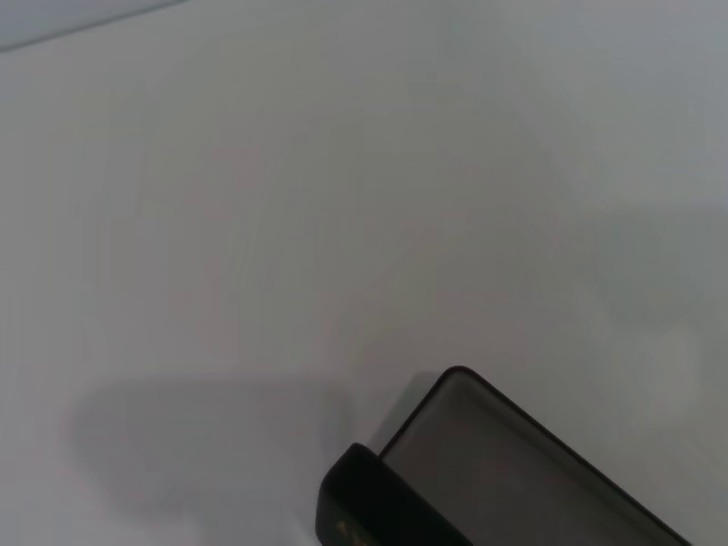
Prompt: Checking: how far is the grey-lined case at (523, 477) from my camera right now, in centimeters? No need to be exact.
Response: ~30 cm

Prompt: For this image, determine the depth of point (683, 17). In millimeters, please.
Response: ~384 mm

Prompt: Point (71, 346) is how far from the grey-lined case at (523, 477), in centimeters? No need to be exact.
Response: ~21 cm

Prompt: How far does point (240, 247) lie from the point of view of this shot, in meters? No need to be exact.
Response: ~0.34 m

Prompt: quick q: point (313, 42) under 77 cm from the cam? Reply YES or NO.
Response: YES

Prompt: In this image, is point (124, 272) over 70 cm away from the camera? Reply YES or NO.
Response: NO

